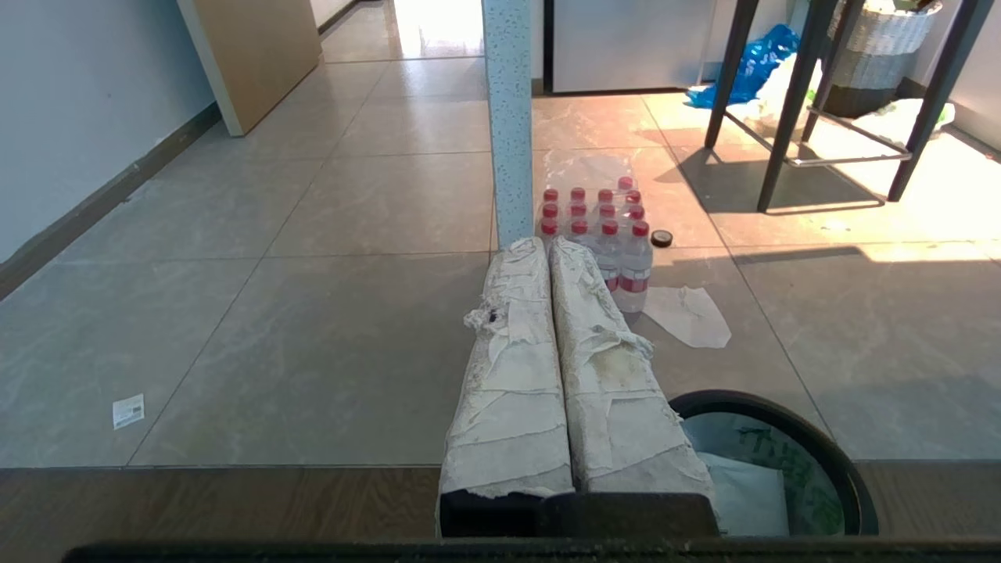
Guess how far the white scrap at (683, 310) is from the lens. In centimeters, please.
About 114.3 centimeters from the camera.

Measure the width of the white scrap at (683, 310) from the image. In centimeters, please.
That'd be about 16.8 centimeters.

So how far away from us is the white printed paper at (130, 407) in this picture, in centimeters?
Somewhere near 97.7 centimeters.

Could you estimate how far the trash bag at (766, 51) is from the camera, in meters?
It's about 1.953 meters away.

